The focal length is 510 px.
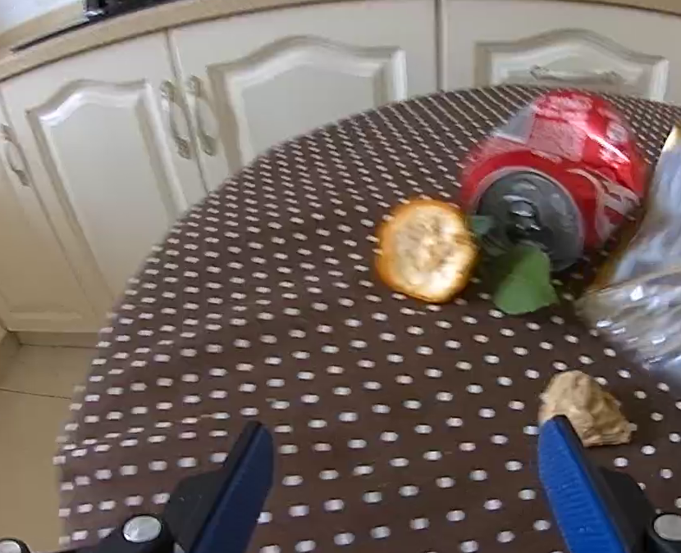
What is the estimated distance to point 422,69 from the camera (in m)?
0.683

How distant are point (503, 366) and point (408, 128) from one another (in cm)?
22.7

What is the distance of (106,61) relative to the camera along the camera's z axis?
2.366ft

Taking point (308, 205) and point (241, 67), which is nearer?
point (308, 205)

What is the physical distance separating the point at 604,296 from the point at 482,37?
58.2 centimetres

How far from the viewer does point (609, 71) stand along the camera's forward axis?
626 millimetres

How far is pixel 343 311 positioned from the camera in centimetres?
21.8

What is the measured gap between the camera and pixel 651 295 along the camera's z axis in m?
0.160

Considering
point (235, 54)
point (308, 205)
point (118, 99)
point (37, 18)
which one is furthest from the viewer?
point (37, 18)

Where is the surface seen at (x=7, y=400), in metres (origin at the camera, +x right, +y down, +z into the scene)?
(-0.942, 0.326, 1.154)

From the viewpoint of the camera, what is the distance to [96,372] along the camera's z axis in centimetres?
21.0

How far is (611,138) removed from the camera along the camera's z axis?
223 mm

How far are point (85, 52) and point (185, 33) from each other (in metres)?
0.195

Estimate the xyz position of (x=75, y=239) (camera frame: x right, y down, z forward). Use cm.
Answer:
(-58.0, -8.4, 98.8)

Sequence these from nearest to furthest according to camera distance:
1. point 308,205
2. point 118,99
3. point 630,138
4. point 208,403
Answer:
1. point 208,403
2. point 630,138
3. point 308,205
4. point 118,99

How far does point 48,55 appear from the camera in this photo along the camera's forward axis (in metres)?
0.710

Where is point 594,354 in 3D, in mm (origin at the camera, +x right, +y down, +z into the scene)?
(100, 31, 180)

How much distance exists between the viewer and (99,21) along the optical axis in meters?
0.692

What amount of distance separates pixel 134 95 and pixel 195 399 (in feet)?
2.399

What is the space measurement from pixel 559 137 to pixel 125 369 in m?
0.238

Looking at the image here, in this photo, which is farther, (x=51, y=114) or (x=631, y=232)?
(x=51, y=114)

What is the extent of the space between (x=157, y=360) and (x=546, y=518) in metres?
0.166

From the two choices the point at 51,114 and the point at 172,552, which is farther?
the point at 51,114
